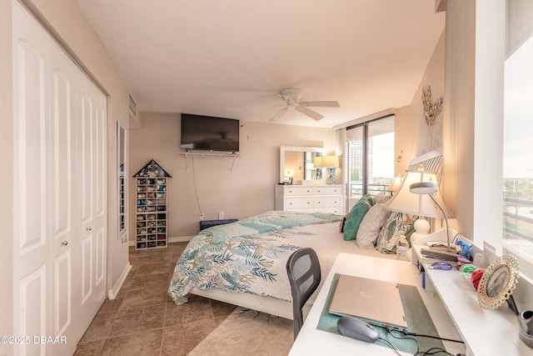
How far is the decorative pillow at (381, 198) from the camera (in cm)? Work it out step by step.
Edge pixels: (373, 199), (391, 196)
Real size ≈ 18.3 cm
Apparent size = √((391 − 373)² + (199 − 196)²) = 18 px
Focal length ≈ 240 px
Depth = focal length × real size ÷ apparent size = 240 × 18.3 ÷ 18 = 244.0 cm
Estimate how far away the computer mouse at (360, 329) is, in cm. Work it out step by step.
Edge pixels: (336, 322), (379, 336)
Real size ≈ 15.0 cm
Apparent size = √((379 − 336)² + (336 − 322)²) = 45 px
Depth = focal length × real size ÷ apparent size = 240 × 15.0 ÷ 45 = 80.0 cm
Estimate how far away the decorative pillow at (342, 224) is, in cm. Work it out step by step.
Edge pixels: (344, 216), (340, 232)
Real size ≈ 18.1 cm
Apparent size = √((344 − 340)² + (232 − 216)²) = 16 px
Depth = focal length × real size ÷ apparent size = 240 × 18.1 ÷ 16 = 271.5 cm
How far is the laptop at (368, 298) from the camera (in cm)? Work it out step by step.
Edge pixels: (330, 301), (404, 314)
Real size ≈ 31.9 cm
Apparent size = √((404 − 330)² + (314 − 301)²) = 75 px
Depth = focal length × real size ÷ apparent size = 240 × 31.9 ÷ 75 = 102.1 cm
